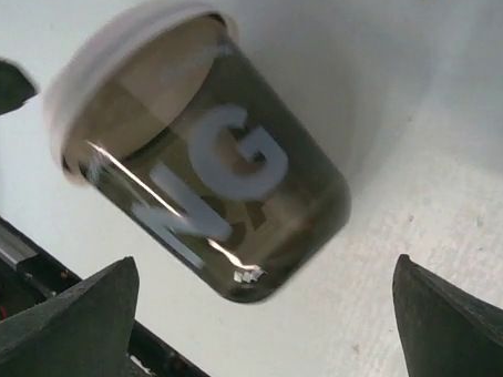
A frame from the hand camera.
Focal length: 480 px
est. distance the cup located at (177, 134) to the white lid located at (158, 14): 4.2cm.
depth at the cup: 15.4cm.
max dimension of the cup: 10.3cm.
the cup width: 6.8cm.
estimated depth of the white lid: 15.9cm.
